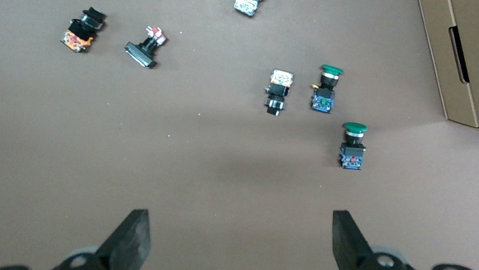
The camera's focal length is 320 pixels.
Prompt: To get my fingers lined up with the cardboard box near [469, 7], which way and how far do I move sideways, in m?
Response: 0.299 m to the right, more or less.

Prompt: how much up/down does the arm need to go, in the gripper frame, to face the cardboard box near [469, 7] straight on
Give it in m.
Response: The cardboard box near [469, 7] is 0.153 m up.

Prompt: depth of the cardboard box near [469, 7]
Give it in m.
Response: The depth is 0.428 m.

